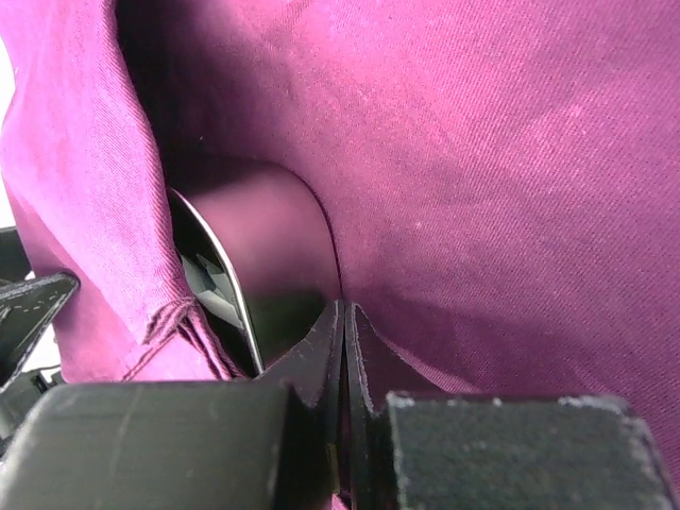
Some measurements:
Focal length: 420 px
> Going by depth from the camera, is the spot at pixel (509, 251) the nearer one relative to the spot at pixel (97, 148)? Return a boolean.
true
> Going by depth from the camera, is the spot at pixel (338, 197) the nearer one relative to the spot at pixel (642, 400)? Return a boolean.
false
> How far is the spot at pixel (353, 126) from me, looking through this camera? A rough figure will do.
12cm
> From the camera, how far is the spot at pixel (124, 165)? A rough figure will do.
12cm
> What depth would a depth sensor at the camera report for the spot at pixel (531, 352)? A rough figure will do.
11cm
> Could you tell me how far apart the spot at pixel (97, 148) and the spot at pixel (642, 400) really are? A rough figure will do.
16cm
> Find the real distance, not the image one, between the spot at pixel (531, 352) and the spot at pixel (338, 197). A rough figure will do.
7cm
